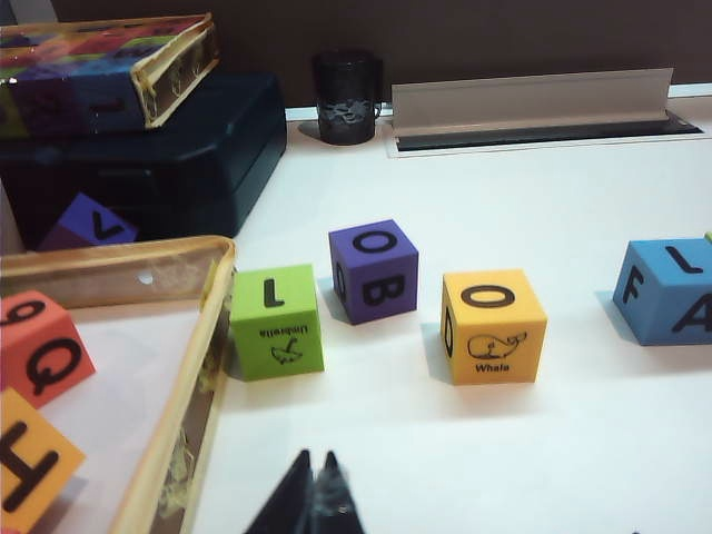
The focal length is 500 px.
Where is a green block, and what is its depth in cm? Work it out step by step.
Pixel: (275, 327)
Opposite edges: (267, 269), (281, 375)
Size in the image = sqrt((281 - 267)^2 + (375 - 269)^2) = 107 px
True size: about 6.8 cm
Distance = focal length * true size / size in the image = 500 * 6.8 / 107 = 31.8 cm
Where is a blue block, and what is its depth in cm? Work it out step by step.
Pixel: (663, 288)
Opposite edges: (662, 240), (662, 344)
Size in the image = 344 - 240 = 104 px
True size: about 6.7 cm
Distance = focal length * true size / size in the image = 500 * 6.7 / 104 = 32.2 cm
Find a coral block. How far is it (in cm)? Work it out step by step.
Pixel: (46, 361)
Opposite edges: (10, 297), (56, 395)
Size in the image = sqrt((56 - 10)^2 + (395 - 297)^2) = 108 px
True size: about 6.7 cm
Distance = focal length * true size / size in the image = 500 * 6.7 / 108 = 31.0 cm
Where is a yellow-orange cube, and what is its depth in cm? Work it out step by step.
Pixel: (493, 319)
Opposite edges: (491, 270), (495, 381)
Size in the image = sqrt((495 - 491)^2 + (381 - 270)^2) = 111 px
True size: about 6.8 cm
Distance = focal length * true size / size in the image = 500 * 6.8 / 111 = 30.6 cm
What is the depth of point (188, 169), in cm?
40.9
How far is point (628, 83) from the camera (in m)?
0.666
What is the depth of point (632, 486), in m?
0.249
